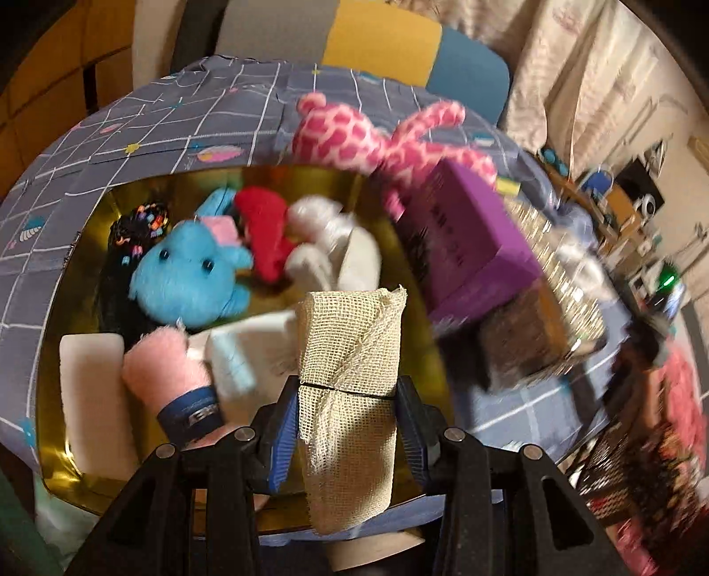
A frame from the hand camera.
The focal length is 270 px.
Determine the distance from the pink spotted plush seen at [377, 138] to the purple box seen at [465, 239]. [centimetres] Straight line: 16.1 cm.
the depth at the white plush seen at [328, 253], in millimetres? Its depth is about 201 mm.
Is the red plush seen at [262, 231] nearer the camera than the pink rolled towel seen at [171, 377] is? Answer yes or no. no
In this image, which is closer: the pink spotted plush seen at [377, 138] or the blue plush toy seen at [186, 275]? The blue plush toy, I think.
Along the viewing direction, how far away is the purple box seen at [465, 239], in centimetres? The purple box seen at [465, 239] sits about 15.2 cm away.
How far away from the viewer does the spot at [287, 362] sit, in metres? Close to 0.159 m.
